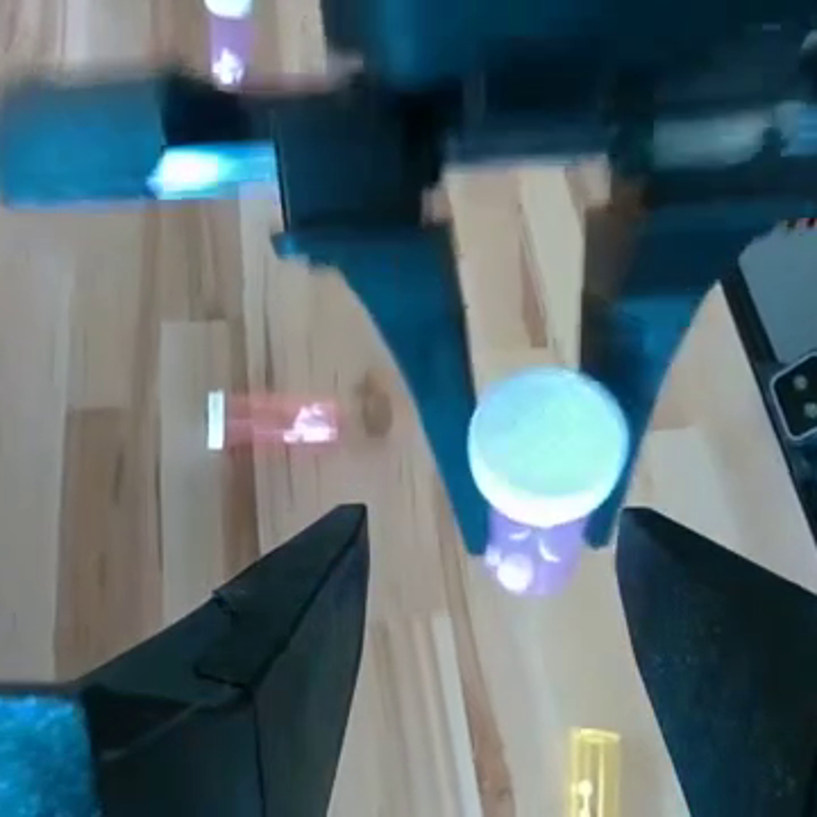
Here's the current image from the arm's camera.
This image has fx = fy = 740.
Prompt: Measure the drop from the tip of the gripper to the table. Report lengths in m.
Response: The drop is 0.253 m.

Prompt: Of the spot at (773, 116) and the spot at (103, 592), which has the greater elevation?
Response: The spot at (773, 116) is higher.

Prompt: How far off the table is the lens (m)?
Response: The camera is at 0.354 m.

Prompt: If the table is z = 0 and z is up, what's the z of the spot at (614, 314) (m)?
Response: It's 0.240 m up.

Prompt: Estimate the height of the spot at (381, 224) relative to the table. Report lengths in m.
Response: It's 0.250 m up.

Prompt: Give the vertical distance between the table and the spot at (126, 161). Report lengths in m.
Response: It's 0.255 m up.

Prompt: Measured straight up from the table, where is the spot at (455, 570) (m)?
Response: Its height is 0.000 m.

